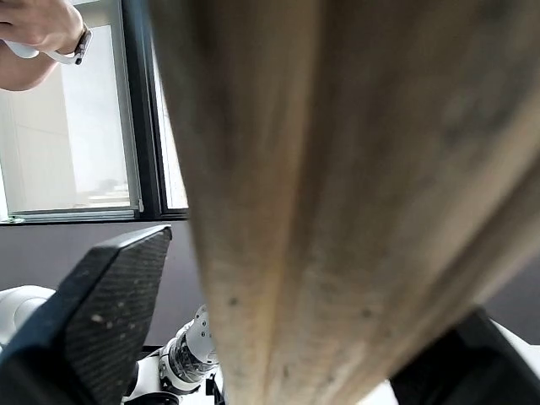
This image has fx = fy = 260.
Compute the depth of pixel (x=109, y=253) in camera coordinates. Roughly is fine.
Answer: Approximately 0.07 meters.
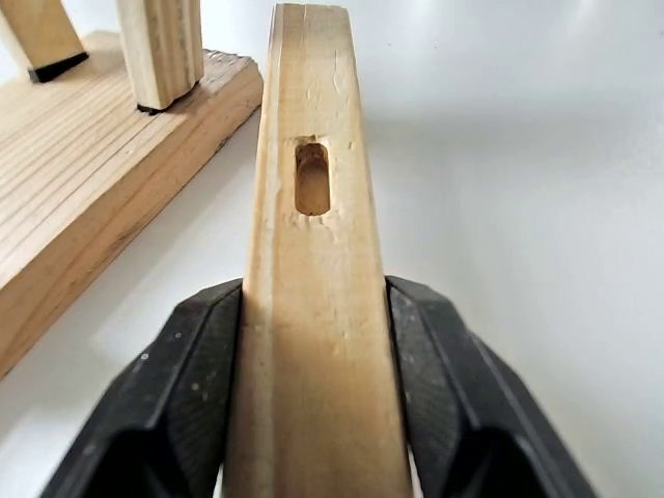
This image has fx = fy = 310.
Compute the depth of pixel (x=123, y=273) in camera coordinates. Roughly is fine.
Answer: Approximately 0.14 meters.
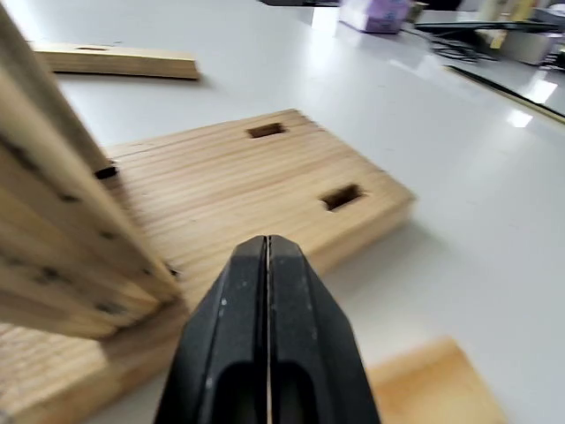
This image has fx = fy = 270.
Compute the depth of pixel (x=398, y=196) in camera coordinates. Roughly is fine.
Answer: Approximately 0.17 meters.
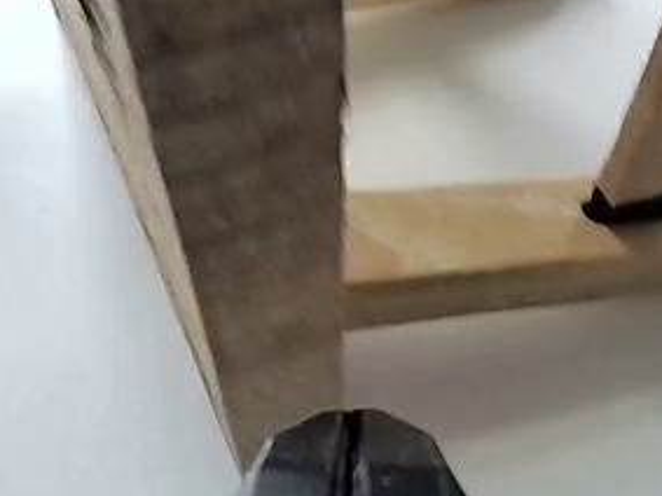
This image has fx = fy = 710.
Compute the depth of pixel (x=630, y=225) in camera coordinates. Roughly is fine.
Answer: Approximately 0.19 meters.
